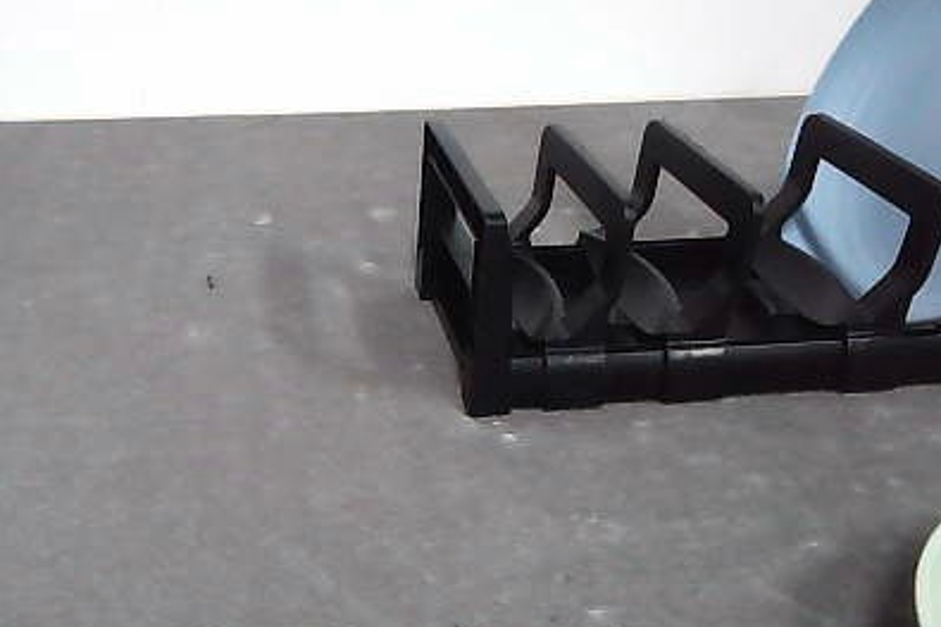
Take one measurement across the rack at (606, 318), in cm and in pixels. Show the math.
Physical size ≈ 20.4 cm
Edges: (417, 270), (932, 260)
Size in the image = √((932 − 417)² + (270 − 260)²) = 515 px
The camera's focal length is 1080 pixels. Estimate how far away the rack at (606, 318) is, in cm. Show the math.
Depth = focal length × physical size ÷ size in the image = 1080 × 20.4 ÷ 515 = 42.8 cm
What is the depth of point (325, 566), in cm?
33.3
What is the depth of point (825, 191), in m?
0.497
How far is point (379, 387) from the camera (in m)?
0.428
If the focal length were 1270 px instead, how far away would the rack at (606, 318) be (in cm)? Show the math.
Depth = focal length × physical size ÷ size in the image = 1270 × 20.4 ÷ 515 = 50.3 cm
